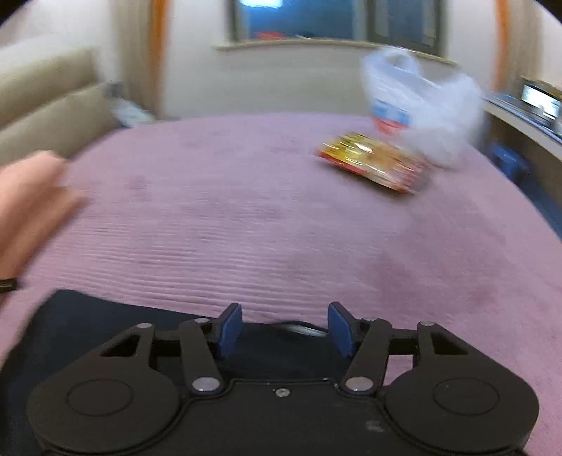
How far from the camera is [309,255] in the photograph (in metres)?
0.38

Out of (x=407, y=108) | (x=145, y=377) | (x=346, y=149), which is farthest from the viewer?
(x=407, y=108)

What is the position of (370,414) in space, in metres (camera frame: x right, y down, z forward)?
(0.019, 0.037, 0.046)

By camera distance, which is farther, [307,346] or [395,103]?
[395,103]

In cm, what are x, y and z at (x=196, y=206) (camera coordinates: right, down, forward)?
(-17.2, -7.8, 49.6)

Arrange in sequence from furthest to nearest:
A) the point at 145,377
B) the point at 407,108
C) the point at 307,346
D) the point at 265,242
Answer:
the point at 407,108 → the point at 265,242 → the point at 307,346 → the point at 145,377

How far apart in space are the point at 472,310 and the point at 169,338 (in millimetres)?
372

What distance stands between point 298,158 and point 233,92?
1.23 meters

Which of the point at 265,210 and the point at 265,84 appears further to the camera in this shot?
the point at 265,84

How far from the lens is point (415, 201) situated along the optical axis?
0.48 metres

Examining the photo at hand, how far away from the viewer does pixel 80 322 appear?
0.923 ft

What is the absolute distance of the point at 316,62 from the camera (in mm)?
1356

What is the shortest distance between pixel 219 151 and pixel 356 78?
1.24 meters

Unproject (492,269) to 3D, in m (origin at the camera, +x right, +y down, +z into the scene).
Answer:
(0.356, 0.042, 0.335)

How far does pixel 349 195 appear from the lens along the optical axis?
49.7 cm

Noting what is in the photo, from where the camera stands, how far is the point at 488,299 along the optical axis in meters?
0.29

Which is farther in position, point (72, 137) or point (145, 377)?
point (72, 137)

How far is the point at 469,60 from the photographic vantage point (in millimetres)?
1103

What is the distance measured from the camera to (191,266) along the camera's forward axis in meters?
0.38

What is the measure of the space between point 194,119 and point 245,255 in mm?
954

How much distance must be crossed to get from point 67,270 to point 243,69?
159.4cm

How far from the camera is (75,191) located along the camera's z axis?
52.6 centimetres

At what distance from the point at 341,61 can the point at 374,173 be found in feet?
4.37
